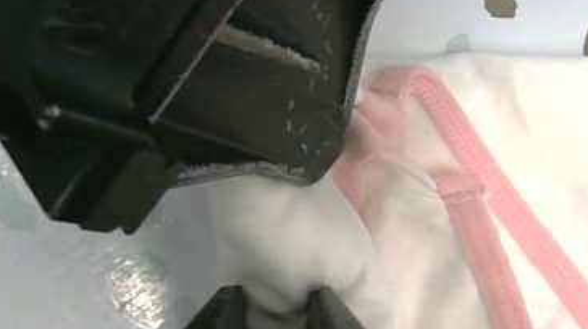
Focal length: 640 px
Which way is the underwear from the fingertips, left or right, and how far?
2.8 in right
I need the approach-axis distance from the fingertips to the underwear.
about 0.9 in
